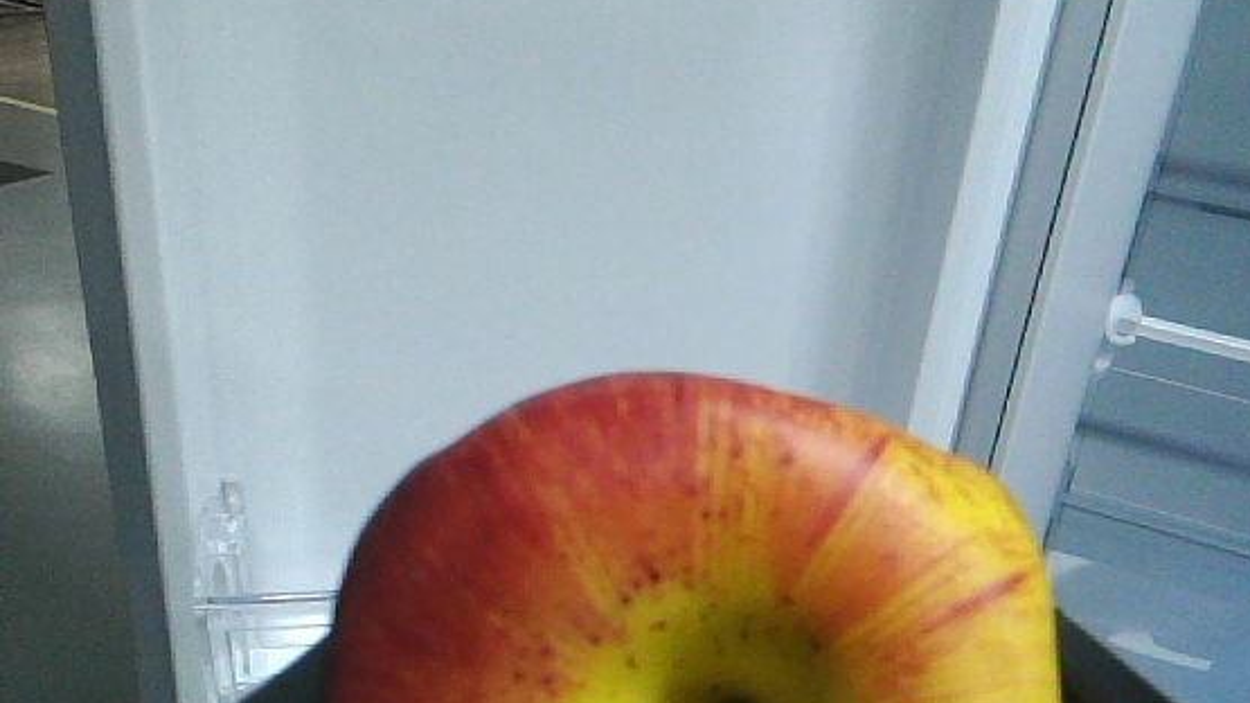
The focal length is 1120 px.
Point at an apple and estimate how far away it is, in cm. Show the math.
Position in the image: (701, 665)
Endpoints: (327, 675), (1057, 675)
Apparent size = 1057 - 327 = 730 px
Actual size ≈ 5.7 cm
Distance = focal length × actual size / apparent size = 1120 × 5.7 / 730 = 8.7 cm
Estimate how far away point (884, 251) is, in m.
0.449
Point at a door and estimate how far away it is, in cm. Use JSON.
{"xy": [564, 165], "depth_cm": 42.0}
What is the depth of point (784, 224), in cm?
44.3
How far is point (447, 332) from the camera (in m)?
0.444
